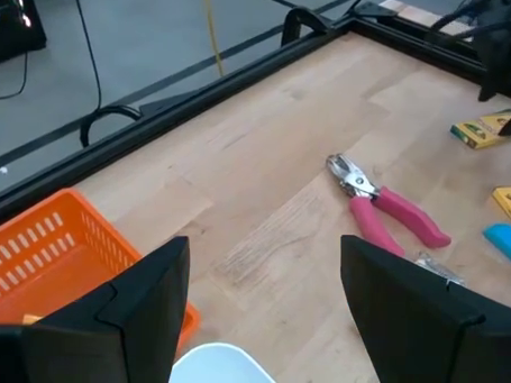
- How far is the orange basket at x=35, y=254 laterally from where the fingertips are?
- 16.1 cm to the left, roughly.
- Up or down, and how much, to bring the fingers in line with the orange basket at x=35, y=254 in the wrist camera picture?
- Approximately 9.1 cm down.
